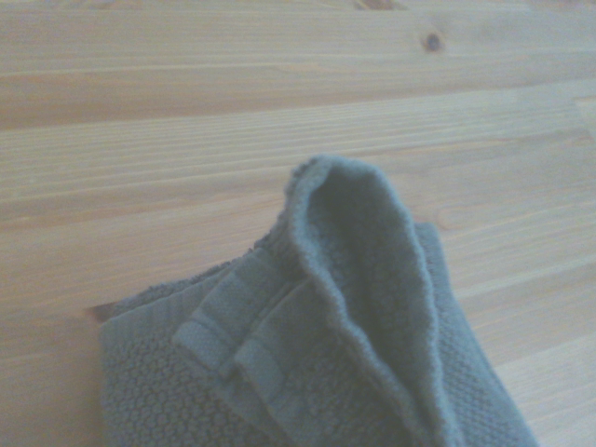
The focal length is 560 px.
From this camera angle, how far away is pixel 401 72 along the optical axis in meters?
0.424

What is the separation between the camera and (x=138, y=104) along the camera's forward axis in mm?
336

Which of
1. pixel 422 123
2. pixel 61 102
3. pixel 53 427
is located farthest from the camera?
pixel 422 123

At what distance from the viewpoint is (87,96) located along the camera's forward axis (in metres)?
0.327

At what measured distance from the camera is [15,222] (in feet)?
0.944

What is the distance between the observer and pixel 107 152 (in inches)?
12.52

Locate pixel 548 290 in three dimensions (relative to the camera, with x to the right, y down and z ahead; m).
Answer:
(0.173, 0.041, 0.390)

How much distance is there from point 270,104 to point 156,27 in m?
0.086

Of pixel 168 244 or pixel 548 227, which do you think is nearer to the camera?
pixel 168 244

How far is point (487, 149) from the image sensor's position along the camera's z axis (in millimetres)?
423

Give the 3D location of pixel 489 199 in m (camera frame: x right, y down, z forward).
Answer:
(0.138, -0.022, 0.404)

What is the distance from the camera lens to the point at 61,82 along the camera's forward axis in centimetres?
32.5

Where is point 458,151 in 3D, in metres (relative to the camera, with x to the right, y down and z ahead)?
(0.119, -0.058, 0.412)

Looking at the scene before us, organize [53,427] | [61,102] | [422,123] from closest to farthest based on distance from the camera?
[53,427], [61,102], [422,123]

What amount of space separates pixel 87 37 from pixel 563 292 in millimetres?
353

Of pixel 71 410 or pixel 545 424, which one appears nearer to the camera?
pixel 71 410

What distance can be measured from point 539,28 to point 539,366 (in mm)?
310

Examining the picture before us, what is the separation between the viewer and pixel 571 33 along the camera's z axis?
0.521 meters

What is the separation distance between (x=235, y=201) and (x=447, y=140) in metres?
0.173

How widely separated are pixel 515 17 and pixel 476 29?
0.178ft

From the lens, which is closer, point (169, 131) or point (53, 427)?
point (53, 427)

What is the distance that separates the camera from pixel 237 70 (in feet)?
1.220

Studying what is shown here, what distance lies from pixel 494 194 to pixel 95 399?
295mm
